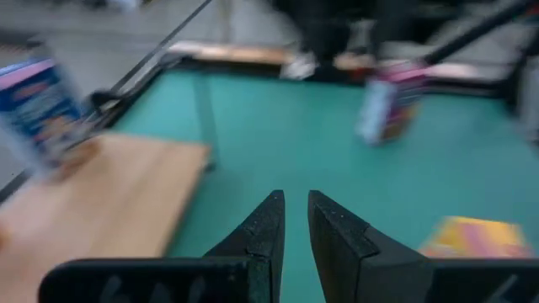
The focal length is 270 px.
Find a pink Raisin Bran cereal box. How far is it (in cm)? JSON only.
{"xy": [396, 87], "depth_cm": 38.0}
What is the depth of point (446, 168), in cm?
41.7
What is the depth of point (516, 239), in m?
0.196
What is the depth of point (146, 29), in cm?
301.8
